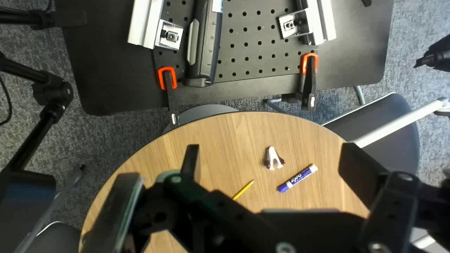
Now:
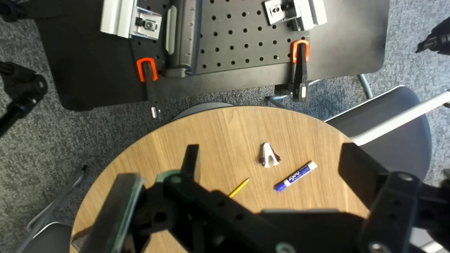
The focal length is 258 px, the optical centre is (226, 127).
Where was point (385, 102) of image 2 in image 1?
[378, 108]
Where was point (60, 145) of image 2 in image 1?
[58, 144]
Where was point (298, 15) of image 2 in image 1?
[310, 31]
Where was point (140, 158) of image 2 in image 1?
[150, 160]
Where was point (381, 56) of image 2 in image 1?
[381, 69]
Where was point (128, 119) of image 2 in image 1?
[128, 119]
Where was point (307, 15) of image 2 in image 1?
[318, 31]
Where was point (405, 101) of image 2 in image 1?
[398, 108]
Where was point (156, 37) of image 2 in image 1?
[177, 48]
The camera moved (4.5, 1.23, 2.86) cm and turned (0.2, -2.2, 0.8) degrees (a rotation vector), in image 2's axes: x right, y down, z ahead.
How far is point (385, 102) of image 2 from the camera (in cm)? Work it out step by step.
Match in image 1: (378, 108)
Lens distortion: small
Corrected for the turn = (378, 108) rotated by (-0.2, 2.2, -0.8) degrees = (391, 106)
Parallax in x = 391 − 385 = 6 px, too small to triangulate
Depth ≈ 97.0 cm
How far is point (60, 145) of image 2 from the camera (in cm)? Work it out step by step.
Match in image 1: (58, 144)
Lens distortion: small
Corrected for the turn = (58, 144) rotated by (-0.2, 2.2, -0.8) degrees = (72, 147)
Parallax in x = 72 − 60 = 12 px
Pixels from centre = 72 − 226 = -154 px
Depth = (focal length × move right − pixels from centre × move ahead) ÷ parallax = (258 × 4.5 − (-154) × 2.86) ÷ 12 = (1161 − (-440.44)) ÷ 12 = 1601.44 ÷ 12 = 133.5 cm
